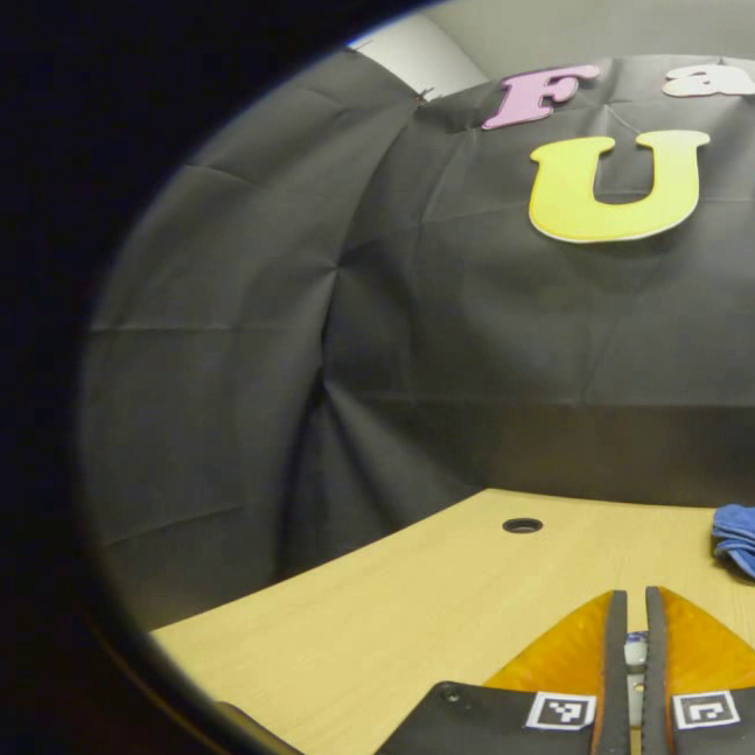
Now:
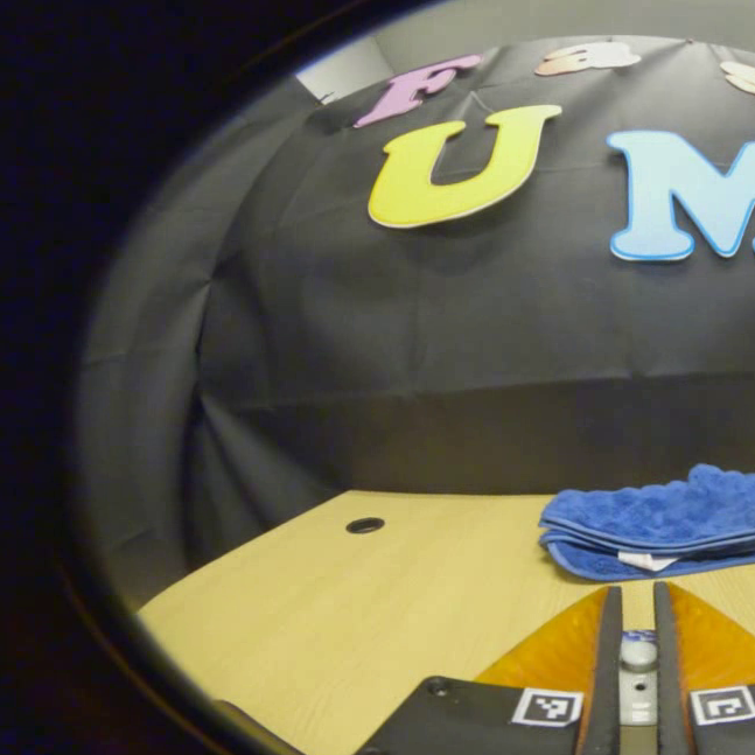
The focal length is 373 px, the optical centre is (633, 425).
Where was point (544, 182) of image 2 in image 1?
[704, 211]
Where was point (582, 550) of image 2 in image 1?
out of view
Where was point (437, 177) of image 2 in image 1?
[600, 195]
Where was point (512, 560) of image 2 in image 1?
[688, 564]
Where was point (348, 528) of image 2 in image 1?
[504, 526]
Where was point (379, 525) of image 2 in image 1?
[537, 526]
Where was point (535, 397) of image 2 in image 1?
[700, 417]
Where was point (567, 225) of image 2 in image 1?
[730, 257]
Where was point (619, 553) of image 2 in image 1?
out of view
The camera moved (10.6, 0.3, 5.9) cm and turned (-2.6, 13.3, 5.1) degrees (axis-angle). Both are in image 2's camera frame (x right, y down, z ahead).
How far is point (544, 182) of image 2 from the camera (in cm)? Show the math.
Same point in image 1: (704, 211)
Lens distortion: too large to triangulate
Depth by eye ~ 46.1 cm
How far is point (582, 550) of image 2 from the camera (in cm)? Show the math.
Same point in image 1: out of view, so can't triangulate
Depth by eye ~ 34.1 cm
